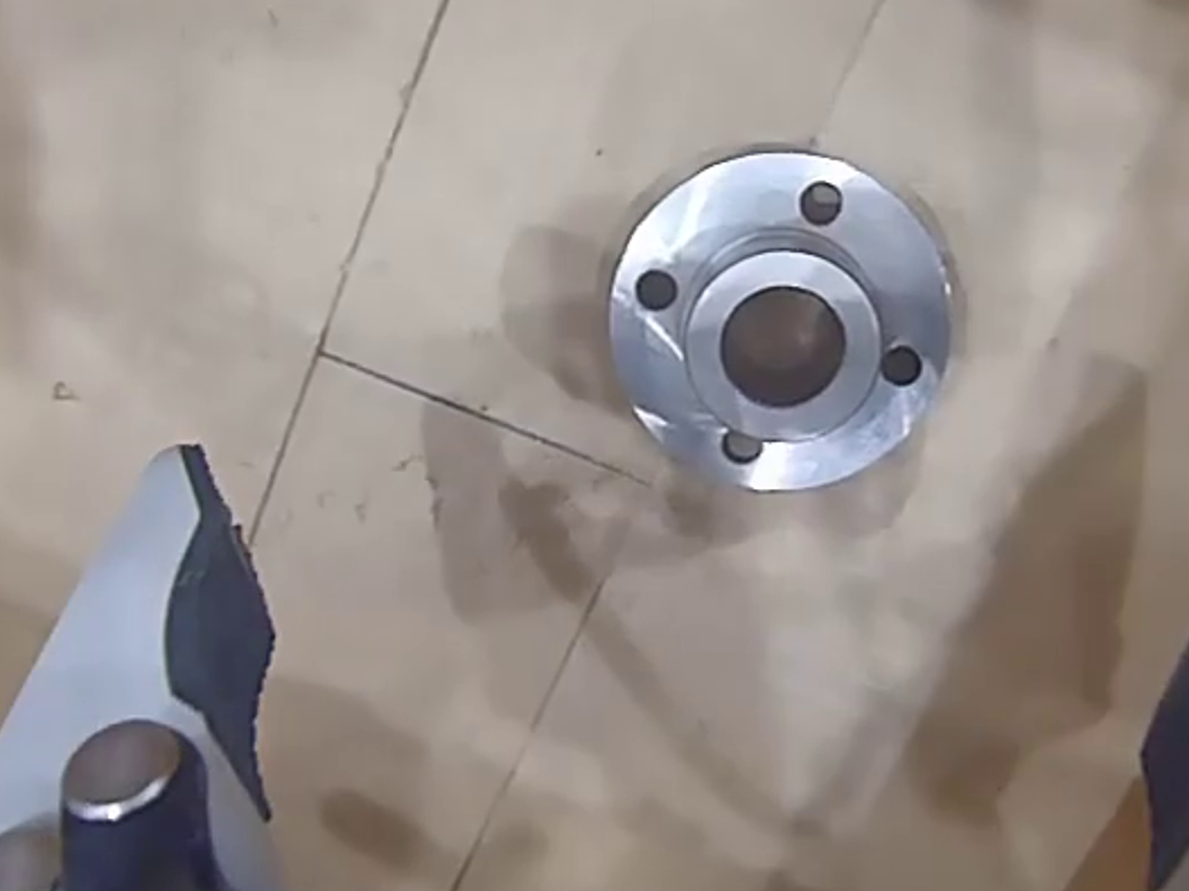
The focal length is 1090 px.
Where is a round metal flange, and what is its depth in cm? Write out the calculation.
Position in the image: (779, 325)
Edges: (780, 150), (780, 490)
Size in the image = 490 − 150 = 340 px
Real size ≈ 5.4 cm
Depth = focal length × real size ÷ size in the image = 1090 × 5.4 ÷ 340 = 17.3 cm
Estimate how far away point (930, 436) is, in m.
0.183
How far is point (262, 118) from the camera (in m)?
0.165
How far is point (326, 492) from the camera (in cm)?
18.3
